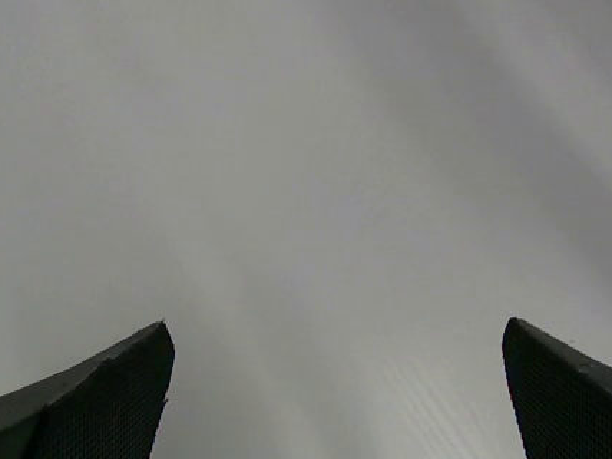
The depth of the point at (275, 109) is 15.5 in.
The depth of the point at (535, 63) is 17.2 in.
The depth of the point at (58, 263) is 13.1 in.
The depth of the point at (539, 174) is 15.6 in.
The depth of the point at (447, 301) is 13.7 in.
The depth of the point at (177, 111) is 15.1 in.
